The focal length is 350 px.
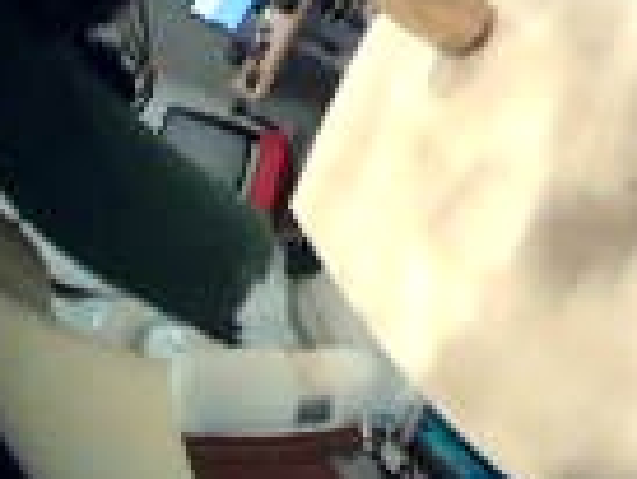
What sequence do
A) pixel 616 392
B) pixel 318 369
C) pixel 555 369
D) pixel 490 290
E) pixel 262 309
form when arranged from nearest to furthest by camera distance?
pixel 616 392
pixel 555 369
pixel 490 290
pixel 318 369
pixel 262 309

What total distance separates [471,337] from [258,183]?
1.673 meters

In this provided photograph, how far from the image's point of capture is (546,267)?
0.272m

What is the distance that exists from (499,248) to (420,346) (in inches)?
6.30

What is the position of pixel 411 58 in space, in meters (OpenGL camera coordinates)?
(0.127, 0.283, -0.509)

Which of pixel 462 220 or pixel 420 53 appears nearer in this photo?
pixel 462 220

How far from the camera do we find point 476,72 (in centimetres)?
37.2

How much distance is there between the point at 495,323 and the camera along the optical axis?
32.3 centimetres

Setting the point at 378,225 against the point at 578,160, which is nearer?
the point at 578,160

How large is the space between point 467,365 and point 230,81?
2.590 meters

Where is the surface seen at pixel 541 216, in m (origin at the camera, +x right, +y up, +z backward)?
(0.193, 0.011, -0.278)

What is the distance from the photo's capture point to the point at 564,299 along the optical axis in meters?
0.254

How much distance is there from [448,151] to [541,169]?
0.140 m

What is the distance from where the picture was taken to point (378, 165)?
21.22 inches

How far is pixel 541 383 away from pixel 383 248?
10.84 inches

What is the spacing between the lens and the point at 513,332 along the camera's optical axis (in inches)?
11.90

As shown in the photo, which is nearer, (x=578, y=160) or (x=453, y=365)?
(x=578, y=160)

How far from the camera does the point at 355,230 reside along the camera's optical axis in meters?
0.576

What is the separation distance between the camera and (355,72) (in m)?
0.682

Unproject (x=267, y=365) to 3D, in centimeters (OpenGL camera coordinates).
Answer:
(-6.7, -14.0, -43.9)

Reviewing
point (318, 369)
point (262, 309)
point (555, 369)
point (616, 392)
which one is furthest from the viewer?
point (262, 309)

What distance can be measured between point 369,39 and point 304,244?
1812 millimetres

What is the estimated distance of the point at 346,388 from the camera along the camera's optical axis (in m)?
0.458
